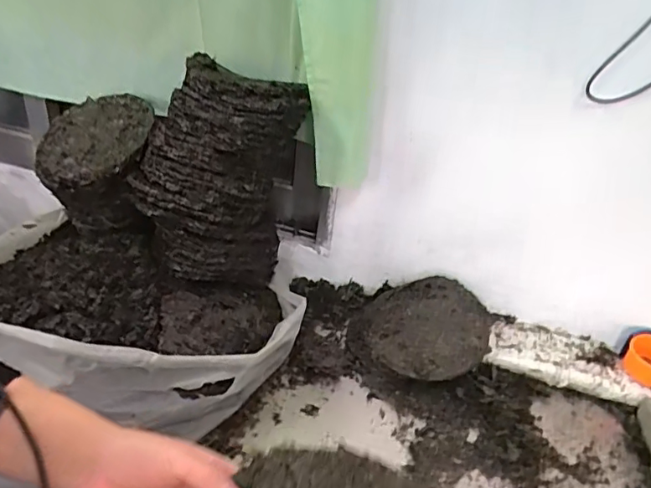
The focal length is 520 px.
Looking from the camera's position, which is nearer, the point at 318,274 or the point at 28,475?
the point at 28,475

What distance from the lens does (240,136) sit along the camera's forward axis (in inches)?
29.94

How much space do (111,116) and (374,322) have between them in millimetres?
572

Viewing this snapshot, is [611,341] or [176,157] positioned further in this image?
[611,341]

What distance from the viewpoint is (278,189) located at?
1.02 meters

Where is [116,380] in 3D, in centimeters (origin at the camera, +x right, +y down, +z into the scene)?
(-25.3, 16.5, 64.4)

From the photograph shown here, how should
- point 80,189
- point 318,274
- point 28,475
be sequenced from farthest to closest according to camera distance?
1. point 318,274
2. point 80,189
3. point 28,475

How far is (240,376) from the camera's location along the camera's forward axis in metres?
0.70

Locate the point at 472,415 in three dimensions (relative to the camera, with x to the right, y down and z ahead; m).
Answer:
(0.224, 0.262, 0.791)

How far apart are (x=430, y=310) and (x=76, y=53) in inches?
28.89

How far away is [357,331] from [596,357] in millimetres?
415

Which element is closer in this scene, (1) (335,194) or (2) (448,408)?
(2) (448,408)

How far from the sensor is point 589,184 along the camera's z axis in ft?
3.13

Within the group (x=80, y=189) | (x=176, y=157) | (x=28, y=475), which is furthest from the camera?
(x=80, y=189)

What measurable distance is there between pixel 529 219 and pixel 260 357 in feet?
2.24

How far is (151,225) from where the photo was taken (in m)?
0.88

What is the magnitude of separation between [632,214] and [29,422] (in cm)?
99.4

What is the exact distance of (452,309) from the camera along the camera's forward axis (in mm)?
872

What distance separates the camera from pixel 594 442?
78.1cm

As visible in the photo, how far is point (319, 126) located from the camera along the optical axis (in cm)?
83.7

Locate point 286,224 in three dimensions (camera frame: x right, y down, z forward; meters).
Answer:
(-0.077, -0.038, 1.024)

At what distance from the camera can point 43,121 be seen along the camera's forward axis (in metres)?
1.05

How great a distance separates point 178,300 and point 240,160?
0.22 meters
